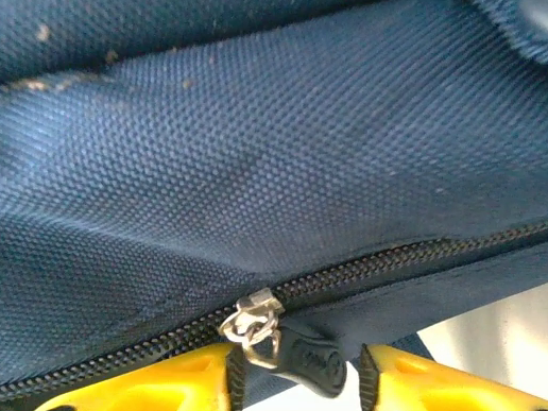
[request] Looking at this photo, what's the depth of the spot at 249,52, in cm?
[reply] 5.5 centimetres
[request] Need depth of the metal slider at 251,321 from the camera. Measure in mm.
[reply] 82 millimetres
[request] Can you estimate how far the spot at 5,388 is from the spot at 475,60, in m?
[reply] 0.095 metres
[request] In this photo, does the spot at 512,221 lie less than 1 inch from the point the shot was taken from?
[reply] no
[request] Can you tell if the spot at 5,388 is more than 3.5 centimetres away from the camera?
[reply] yes
